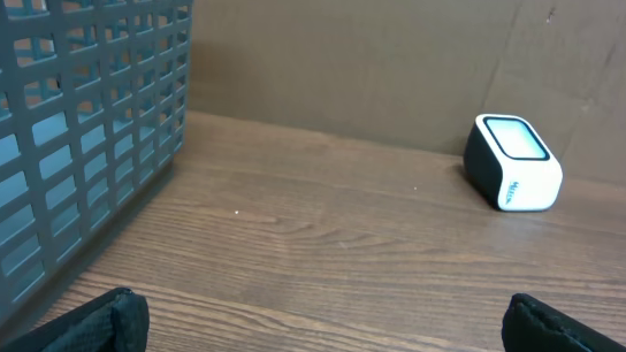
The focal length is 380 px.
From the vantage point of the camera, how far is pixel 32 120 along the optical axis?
21.0 centimetres

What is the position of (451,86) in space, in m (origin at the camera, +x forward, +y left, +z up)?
(0.565, -0.212, 0.136)

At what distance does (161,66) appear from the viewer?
1.110 feet

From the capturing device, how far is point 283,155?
0.537 m

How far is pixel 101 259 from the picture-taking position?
1.073 ft

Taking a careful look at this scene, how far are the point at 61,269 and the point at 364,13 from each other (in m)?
0.479

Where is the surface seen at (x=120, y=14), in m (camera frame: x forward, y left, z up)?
(0.258, 0.132, 0.111)

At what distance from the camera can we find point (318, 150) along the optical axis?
0.565m

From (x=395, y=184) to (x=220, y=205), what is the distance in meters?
0.229

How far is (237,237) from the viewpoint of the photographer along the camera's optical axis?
37.3 cm

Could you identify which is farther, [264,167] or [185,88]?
[264,167]

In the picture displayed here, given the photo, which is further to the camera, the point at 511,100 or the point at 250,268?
the point at 511,100

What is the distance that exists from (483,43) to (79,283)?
560 mm

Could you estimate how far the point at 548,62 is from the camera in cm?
52.3

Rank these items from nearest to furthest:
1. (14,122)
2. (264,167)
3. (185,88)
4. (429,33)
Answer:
(14,122) → (185,88) → (264,167) → (429,33)

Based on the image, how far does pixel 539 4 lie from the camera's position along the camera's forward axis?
1.613 ft

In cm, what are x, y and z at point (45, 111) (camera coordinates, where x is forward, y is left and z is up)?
(21.8, 15.4, 3.7)

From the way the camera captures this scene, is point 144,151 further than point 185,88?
No

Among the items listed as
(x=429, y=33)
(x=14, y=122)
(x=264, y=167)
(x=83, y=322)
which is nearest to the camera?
(x=83, y=322)

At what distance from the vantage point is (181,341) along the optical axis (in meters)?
0.268

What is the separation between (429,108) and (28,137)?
51.7 cm

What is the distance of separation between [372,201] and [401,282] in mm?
134

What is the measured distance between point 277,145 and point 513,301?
490 mm
